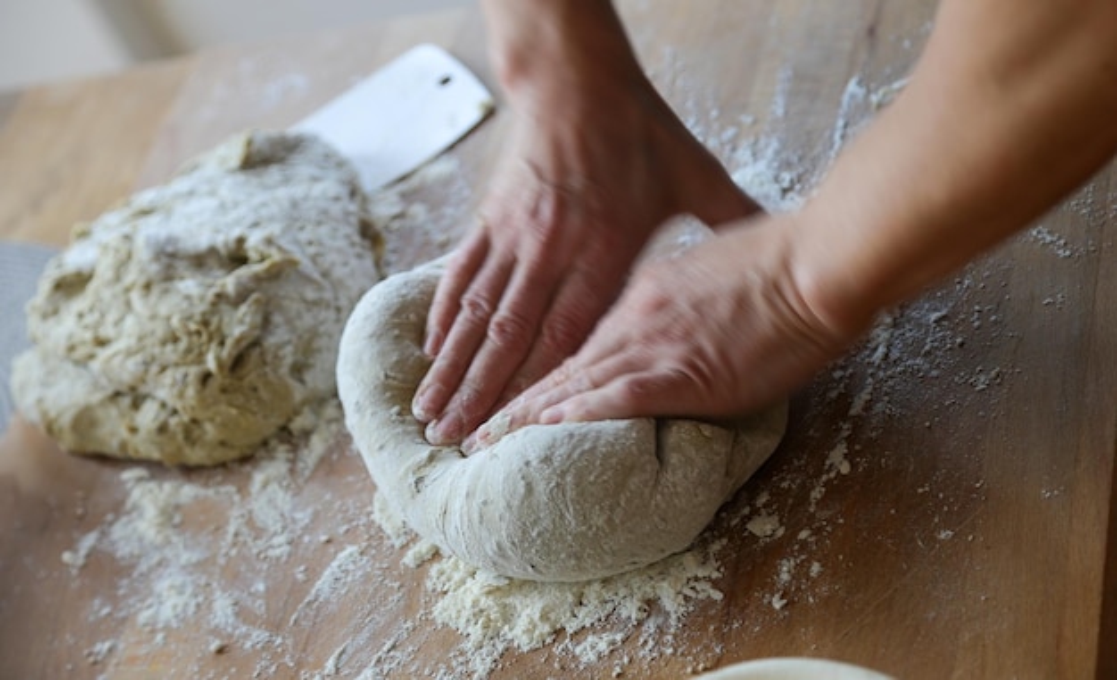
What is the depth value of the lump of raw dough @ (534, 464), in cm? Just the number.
89.4

